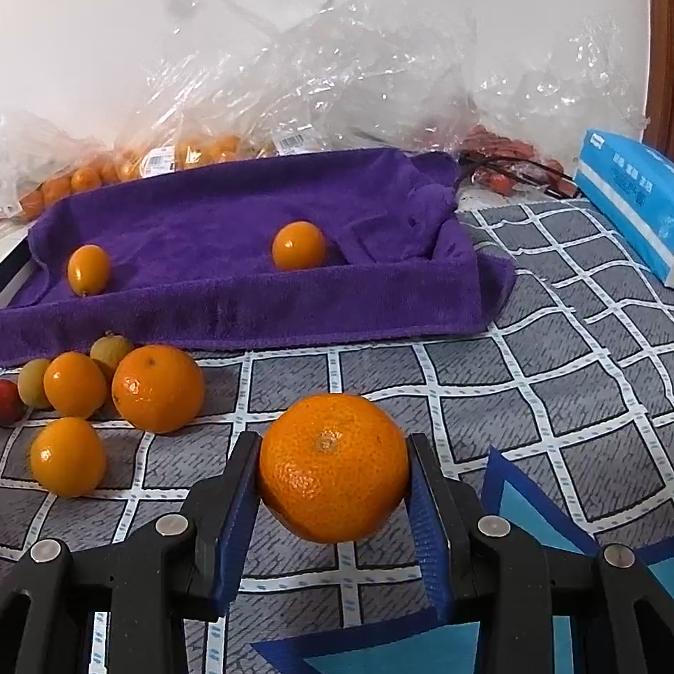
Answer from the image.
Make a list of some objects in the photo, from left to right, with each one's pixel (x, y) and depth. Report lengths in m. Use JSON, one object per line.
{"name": "brownish green round fruit", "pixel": [31, 377], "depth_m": 0.180}
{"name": "clear plastic bag", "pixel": [583, 84], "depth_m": 0.346}

